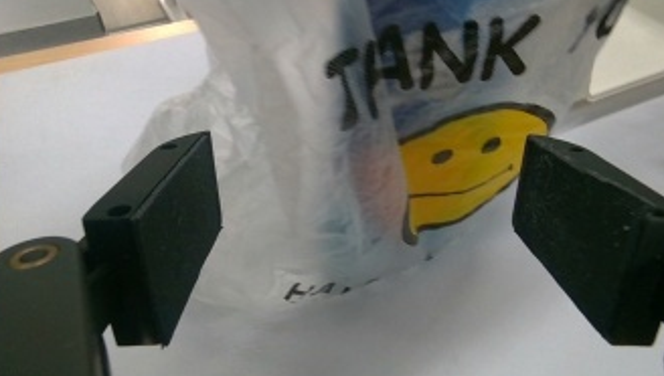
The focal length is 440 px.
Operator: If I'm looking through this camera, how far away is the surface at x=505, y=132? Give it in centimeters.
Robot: Around 21.1 centimeters.
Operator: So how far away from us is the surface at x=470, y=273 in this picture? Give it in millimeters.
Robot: The depth is 289 millimeters.
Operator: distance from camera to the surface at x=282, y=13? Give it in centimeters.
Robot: The surface at x=282, y=13 sits about 12.6 centimeters away.
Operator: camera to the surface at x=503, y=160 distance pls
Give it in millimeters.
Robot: Its depth is about 229 millimeters.
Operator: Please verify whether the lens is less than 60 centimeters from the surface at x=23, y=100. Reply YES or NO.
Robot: YES
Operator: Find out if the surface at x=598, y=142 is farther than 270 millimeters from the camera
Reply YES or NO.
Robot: YES
